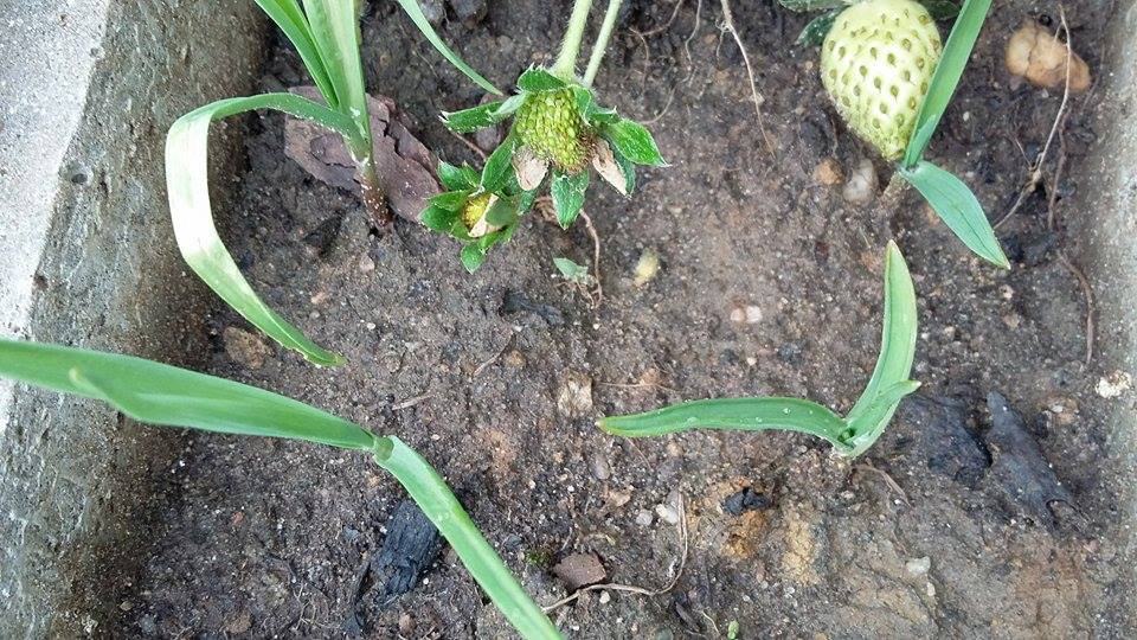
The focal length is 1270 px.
Q1. What's the camera depth reading for the unripe green strawberry at pixel (x=554, y=129)? (in millimetres)
A1. 299 millimeters

Q2. Give me the range from the camera to the green sepal at pixel (x=633, y=142). (in millimetres)
A2. 296 millimeters

Q3. Looking at this photo, what's the depth of the small plant sprout at pixel (x=804, y=410)? (in millimetres)
A3. 292 millimeters

Q4. What depth does the camera see point (x=62, y=236) at? (in millimetres)
A4. 295 millimeters

Q5. How far is point (x=509, y=176) from me, looking through this camera? (in millimetres)
A5. 312 millimeters

Q6. Give me the range from the camera to point (x=554, y=285). (in millimetres)
A6. 349 millimeters

Q7. Depth estimate for point (x=509, y=4), please. (in millimetres)
A7. 372 millimeters

